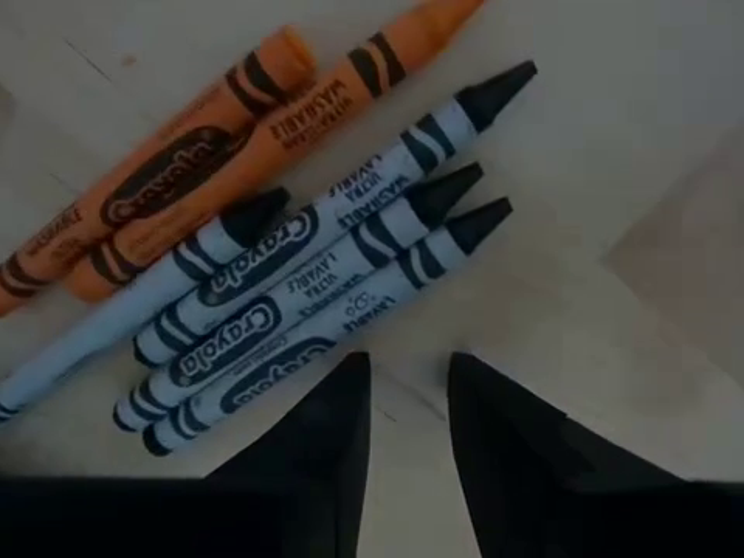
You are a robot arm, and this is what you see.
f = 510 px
**Distance between end-effector fingertips and the grey crayon at 365,250?
(A) 3 cm
(B) 6 cm
(C) 2 cm**
A

**how about the grey-white crayon at 233,231, up or down from the tool axis in the gripper cam?
(A) up
(B) down**
A

